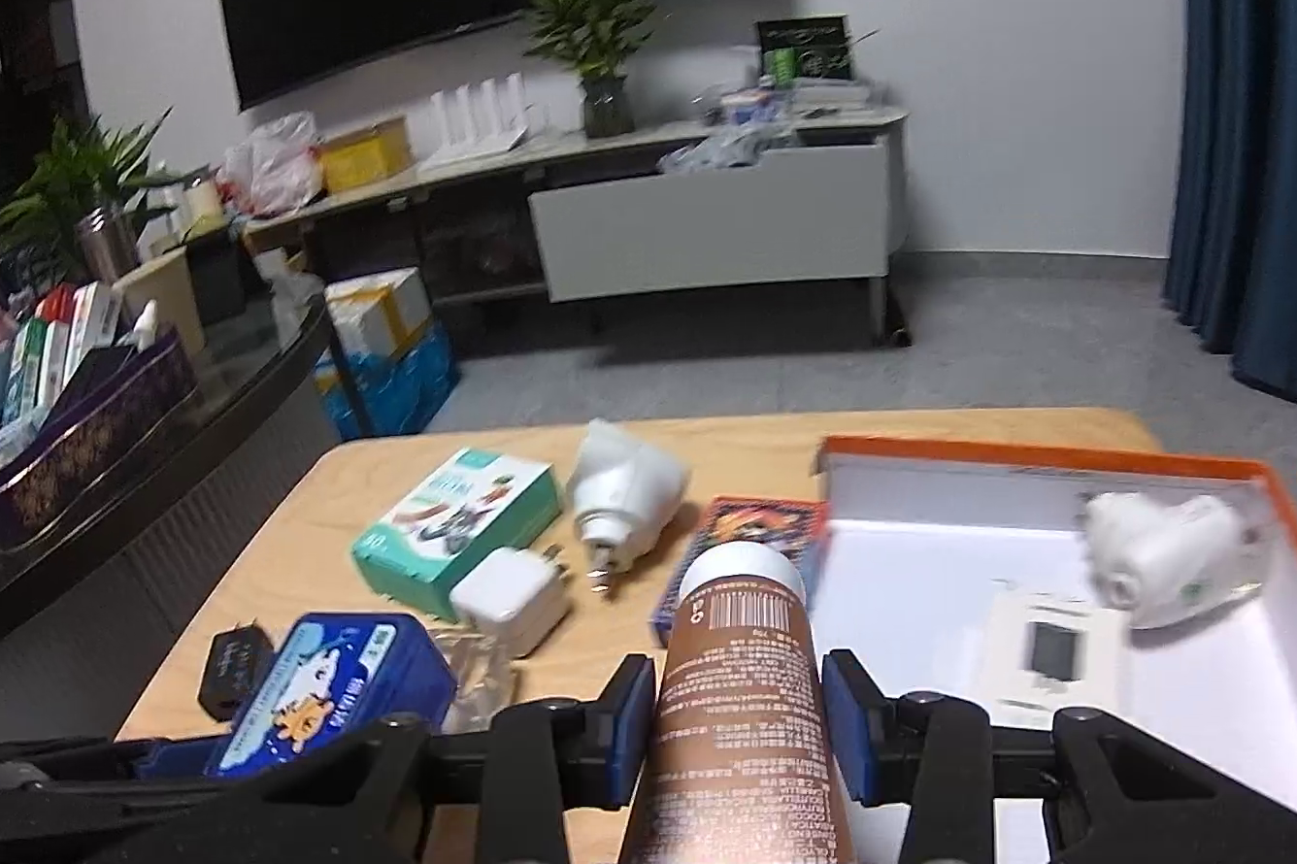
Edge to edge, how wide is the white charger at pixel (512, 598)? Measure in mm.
46
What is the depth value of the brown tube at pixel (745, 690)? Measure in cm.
12.4
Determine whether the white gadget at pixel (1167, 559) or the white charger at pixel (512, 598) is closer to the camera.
white gadget
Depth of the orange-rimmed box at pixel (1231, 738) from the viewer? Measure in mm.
229
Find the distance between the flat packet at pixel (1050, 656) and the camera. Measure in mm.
245
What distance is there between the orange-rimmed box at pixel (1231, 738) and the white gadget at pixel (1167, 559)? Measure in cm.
8.0
